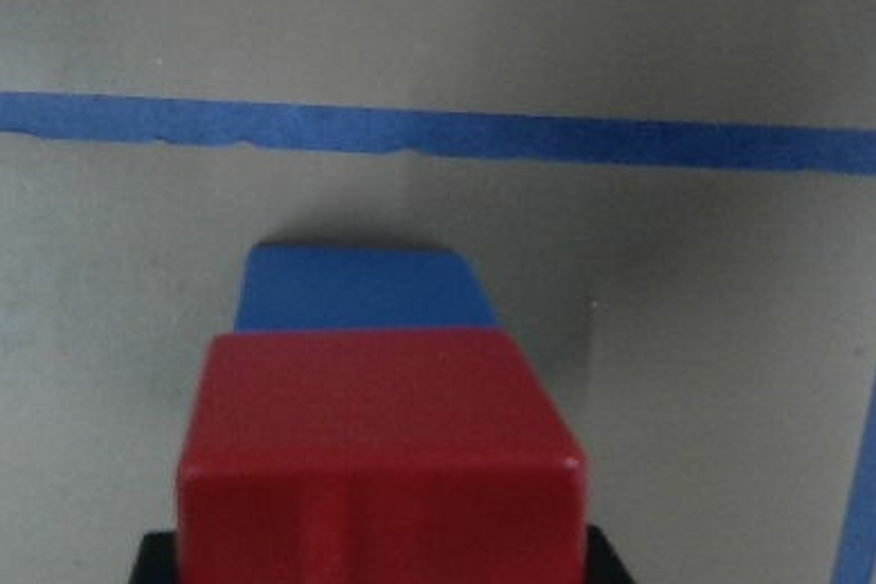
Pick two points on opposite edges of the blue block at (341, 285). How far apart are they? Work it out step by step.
True size ≈ 4.9 cm
Edge pixels: (243, 287), (478, 283)
Size in pixels = sqrt((478 - 243)^2 + (287 - 283)^2) = 235 px
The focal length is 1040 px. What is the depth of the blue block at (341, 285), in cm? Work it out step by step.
Distance = focal length * true size / size in pixels = 1040 * 4.9 / 235 = 21.7 cm
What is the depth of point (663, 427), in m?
0.241
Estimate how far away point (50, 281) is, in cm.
23.3
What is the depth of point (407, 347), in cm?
16.4
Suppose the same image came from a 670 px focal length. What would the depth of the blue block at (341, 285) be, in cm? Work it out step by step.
Distance = focal length * true size / size in pixels = 670 * 4.9 / 235 = 14.0 cm
